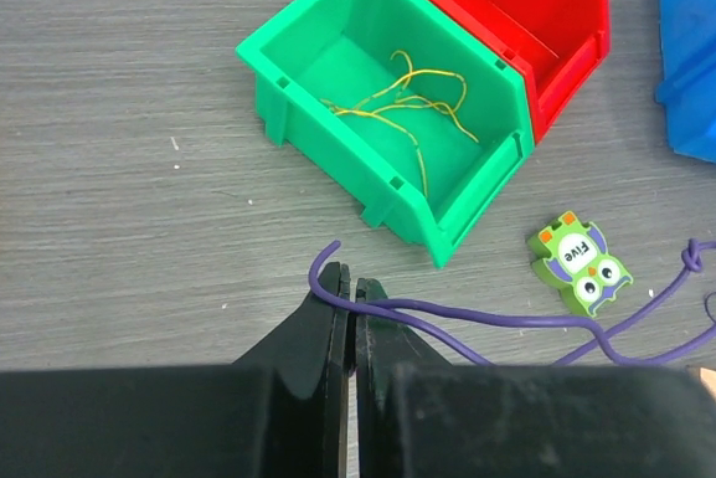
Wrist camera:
Report the longest visible dimension of the green box seen at [318, 52].
7.2 inches
Would you mind estimating how wide the green box seen at [318, 52] is?
5.1 inches
